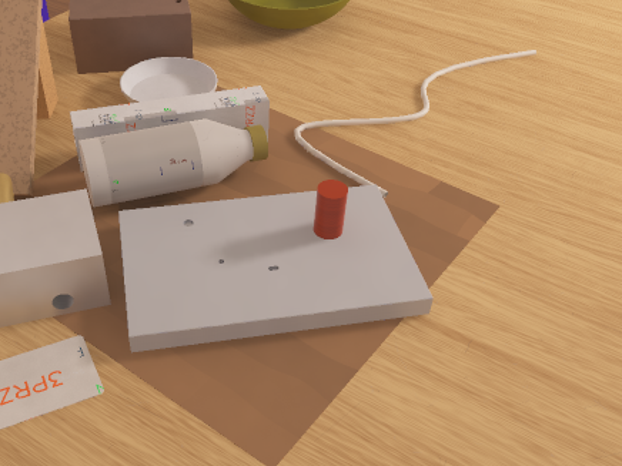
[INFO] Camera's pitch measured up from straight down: 49°
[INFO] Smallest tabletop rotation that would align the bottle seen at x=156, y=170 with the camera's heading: 64°
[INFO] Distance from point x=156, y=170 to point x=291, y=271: 14.2 centimeters
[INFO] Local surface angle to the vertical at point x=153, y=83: 88°
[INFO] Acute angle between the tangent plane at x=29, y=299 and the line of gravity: 0°
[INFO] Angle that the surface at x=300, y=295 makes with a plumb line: 90°
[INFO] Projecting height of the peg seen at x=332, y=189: 4.0 centimeters
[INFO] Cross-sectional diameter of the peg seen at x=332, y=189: 2.3 centimeters
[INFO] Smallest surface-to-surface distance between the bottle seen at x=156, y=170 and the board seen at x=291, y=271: 1.4 centimeters
